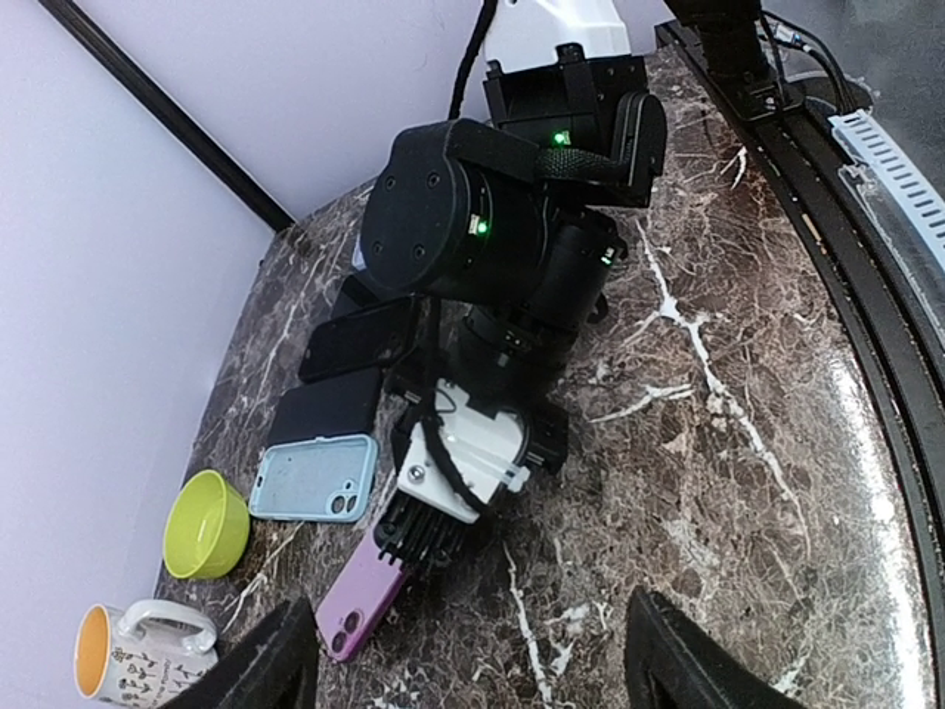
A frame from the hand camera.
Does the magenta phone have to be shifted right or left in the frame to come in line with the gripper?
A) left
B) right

B) right

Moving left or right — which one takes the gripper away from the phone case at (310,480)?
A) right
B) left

A) right

